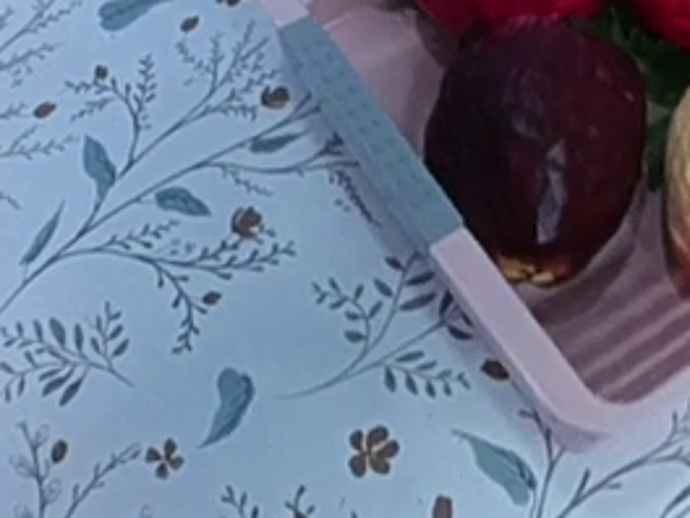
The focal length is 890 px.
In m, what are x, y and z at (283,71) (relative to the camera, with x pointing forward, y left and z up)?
(0.343, 0.025, 0.073)

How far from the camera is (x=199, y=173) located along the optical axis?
329 mm

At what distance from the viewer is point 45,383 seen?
302 mm

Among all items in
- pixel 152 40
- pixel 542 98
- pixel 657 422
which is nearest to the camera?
pixel 542 98

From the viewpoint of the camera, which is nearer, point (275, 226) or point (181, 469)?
point (181, 469)

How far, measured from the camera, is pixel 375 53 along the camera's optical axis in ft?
1.109

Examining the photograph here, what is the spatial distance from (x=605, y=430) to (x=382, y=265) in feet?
0.416

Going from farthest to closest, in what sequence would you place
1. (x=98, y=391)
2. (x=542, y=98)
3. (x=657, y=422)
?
(x=98, y=391) → (x=657, y=422) → (x=542, y=98)

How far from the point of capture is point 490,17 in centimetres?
28.3

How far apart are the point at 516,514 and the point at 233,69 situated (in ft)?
0.652

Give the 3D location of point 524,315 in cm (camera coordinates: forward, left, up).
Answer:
(20.5, -4.2, -1.3)

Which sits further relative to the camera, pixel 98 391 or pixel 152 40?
pixel 152 40

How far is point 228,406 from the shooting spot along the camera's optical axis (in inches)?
11.48

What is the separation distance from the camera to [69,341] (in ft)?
1.009

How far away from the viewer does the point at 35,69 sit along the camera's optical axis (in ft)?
1.179

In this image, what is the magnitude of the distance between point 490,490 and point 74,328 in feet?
0.504

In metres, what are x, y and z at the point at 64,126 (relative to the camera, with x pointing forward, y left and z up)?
(0.345, 0.114, 0.051)

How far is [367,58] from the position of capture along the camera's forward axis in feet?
1.105

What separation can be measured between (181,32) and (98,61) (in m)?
0.037

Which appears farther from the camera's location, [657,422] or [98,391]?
[98,391]

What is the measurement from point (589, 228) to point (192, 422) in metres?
0.143

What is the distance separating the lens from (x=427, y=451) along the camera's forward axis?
10.95 inches

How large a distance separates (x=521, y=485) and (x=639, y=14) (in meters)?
0.168
